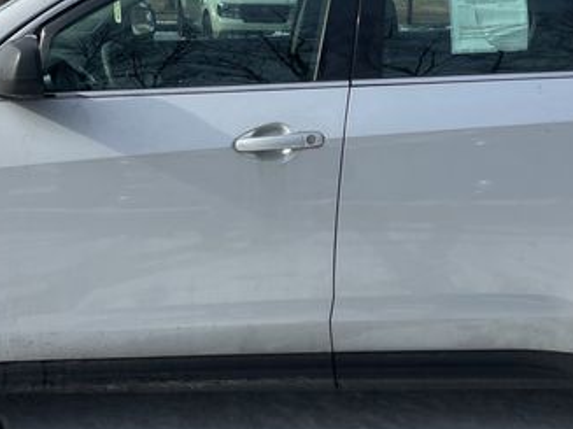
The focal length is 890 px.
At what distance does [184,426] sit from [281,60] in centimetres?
134

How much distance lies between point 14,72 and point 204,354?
1002 mm

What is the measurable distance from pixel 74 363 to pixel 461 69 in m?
1.48

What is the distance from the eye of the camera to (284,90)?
2624mm

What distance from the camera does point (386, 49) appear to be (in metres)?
2.66

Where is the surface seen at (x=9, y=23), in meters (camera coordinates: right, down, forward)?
(-0.84, -0.58, 2.69)

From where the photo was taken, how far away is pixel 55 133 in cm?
258

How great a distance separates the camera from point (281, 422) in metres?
3.16

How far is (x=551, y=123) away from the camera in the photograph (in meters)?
2.57

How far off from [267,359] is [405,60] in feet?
3.30

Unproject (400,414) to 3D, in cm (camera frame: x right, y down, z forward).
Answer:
(41, 72, 324)

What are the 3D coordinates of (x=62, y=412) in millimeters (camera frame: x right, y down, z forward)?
(-810, 715, 3226)

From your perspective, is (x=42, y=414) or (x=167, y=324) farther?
(x=42, y=414)

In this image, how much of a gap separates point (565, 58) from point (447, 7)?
0.38 meters

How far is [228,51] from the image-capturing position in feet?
8.92

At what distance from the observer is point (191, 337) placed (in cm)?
269

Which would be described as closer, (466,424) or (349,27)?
(349,27)

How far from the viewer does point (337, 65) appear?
2646 millimetres

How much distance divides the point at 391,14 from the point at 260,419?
1.49 metres

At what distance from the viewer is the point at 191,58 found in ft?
8.88

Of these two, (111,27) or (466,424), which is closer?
(111,27)
